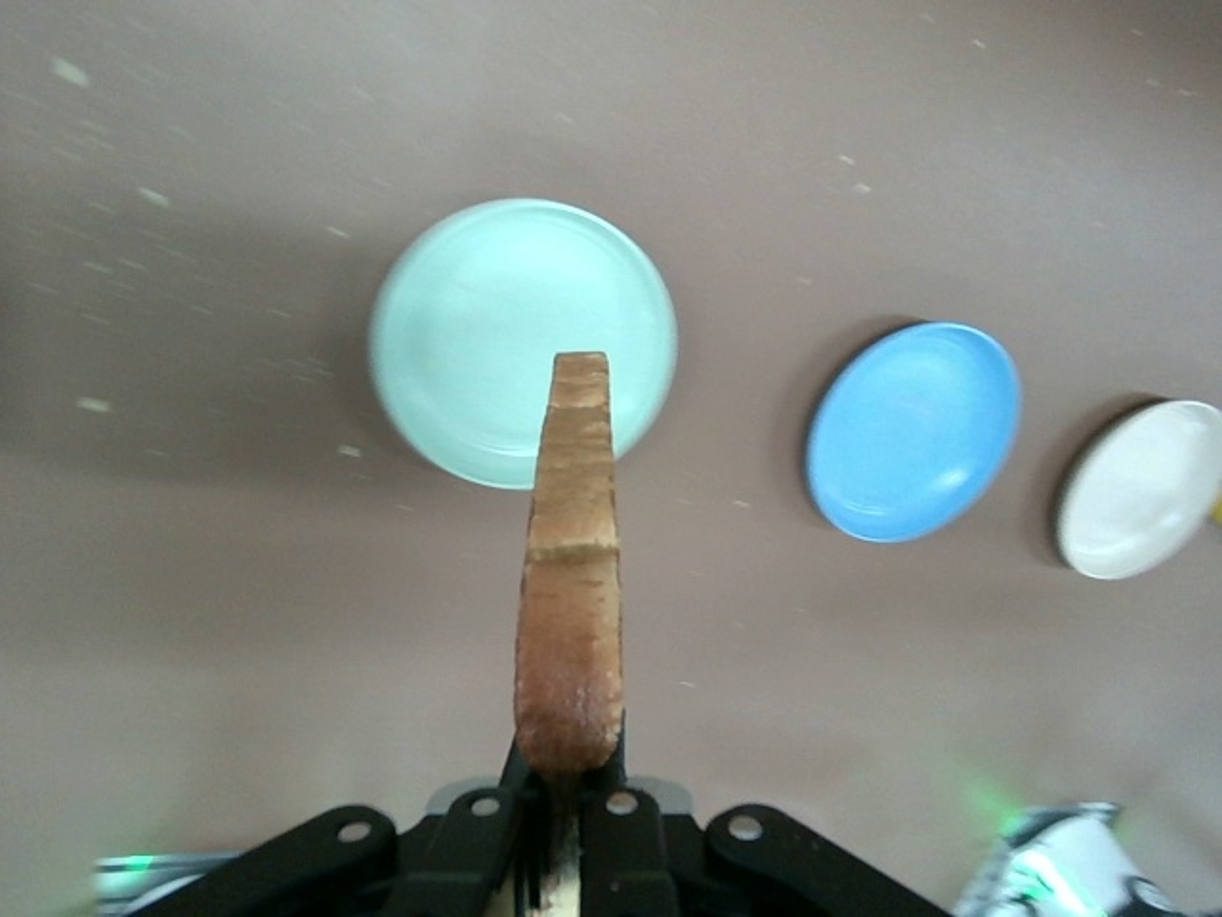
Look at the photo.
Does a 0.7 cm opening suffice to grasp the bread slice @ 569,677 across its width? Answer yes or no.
no
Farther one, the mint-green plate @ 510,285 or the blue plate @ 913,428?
the blue plate
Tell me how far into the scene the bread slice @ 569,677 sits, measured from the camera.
13.0 cm
